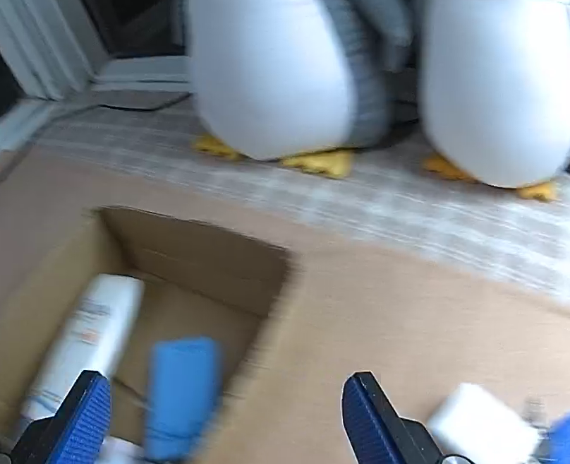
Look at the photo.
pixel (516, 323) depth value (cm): 23.3
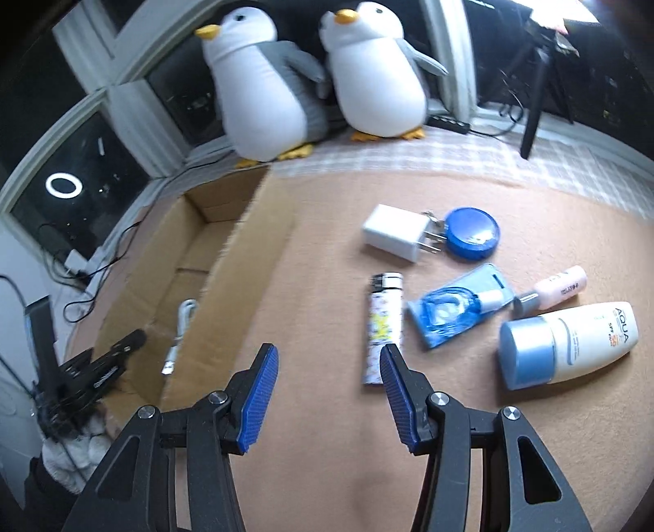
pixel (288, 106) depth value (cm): 29.0
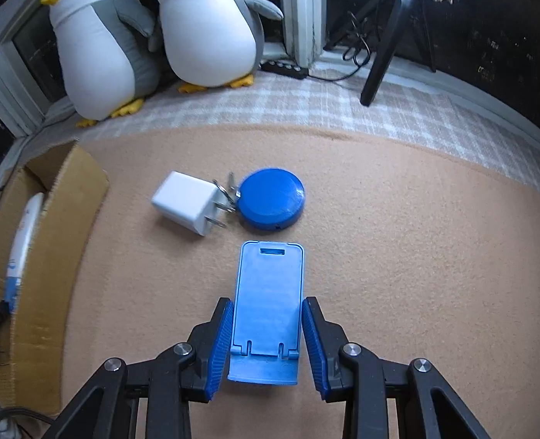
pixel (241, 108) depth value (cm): 25.3
